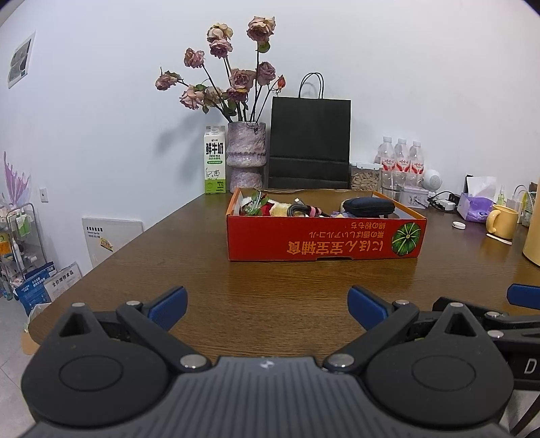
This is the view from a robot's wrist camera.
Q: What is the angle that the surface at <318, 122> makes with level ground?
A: Approximately 87°.
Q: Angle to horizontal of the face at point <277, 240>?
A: Approximately 87°.
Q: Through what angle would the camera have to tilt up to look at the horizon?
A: Approximately 18°.
